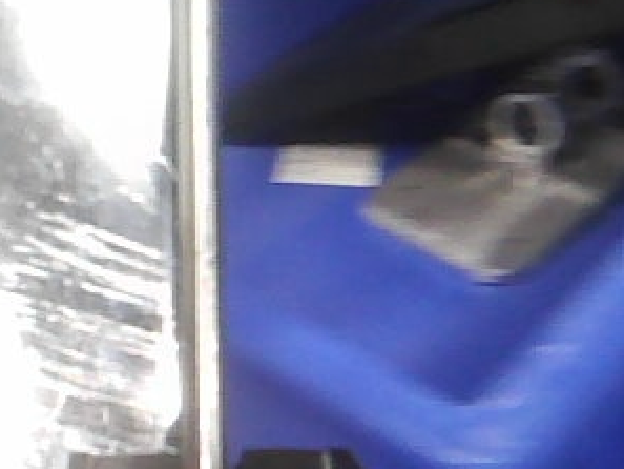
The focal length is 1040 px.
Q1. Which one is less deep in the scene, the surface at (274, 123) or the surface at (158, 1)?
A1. I'd say the surface at (158, 1).

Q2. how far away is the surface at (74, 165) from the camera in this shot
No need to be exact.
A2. That's 14 cm.

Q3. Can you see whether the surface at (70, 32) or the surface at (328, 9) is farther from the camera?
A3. The surface at (328, 9).

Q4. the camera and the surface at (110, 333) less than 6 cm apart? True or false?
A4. False.

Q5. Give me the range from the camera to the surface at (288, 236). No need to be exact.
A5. Maybe 56 cm.

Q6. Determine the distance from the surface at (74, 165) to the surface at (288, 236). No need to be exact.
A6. My estimate is 42 cm.

